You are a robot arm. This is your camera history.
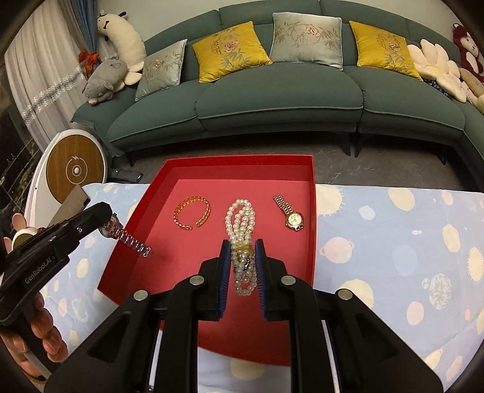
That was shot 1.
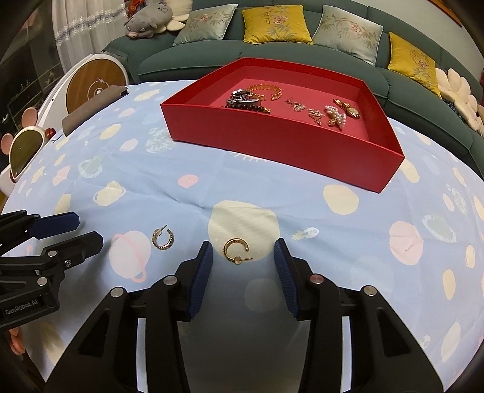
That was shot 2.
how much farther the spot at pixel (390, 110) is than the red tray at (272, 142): 0.421 m
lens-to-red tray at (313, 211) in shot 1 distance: 0.183 m
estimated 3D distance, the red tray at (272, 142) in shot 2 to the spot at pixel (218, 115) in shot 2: 0.054 m
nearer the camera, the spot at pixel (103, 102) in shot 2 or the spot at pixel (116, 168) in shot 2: the spot at pixel (116, 168) in shot 2
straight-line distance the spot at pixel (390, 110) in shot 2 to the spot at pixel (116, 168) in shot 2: 0.980 m
